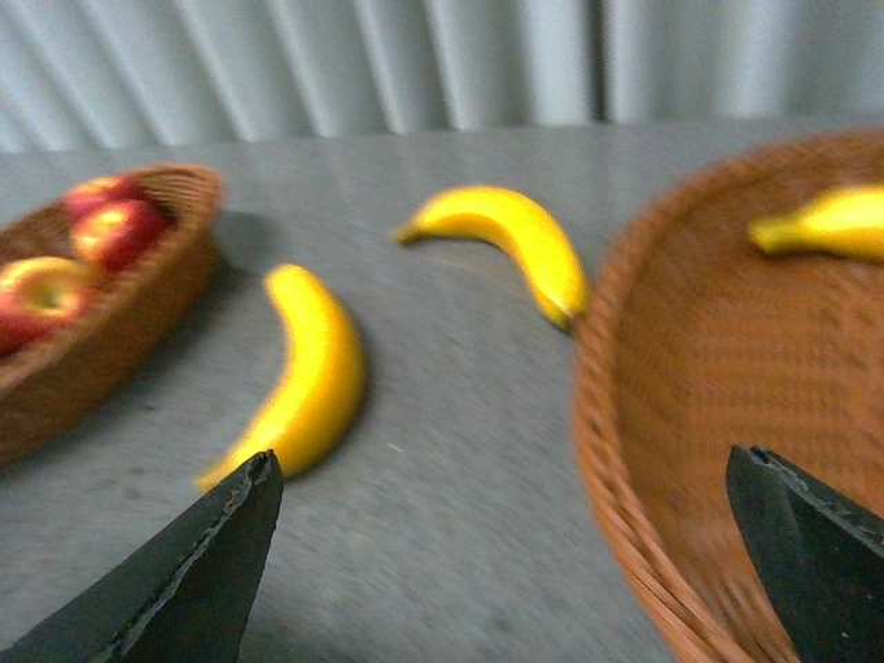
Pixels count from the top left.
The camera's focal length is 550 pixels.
Q1. If the finger-side banana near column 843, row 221 were nudged slightly leftward in the image, would it get farther sideways from the apple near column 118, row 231?
A1. no

Q2. Which horizontal direction in the camera image points from the apple toward the finger-side banana: left or right?
A2. right

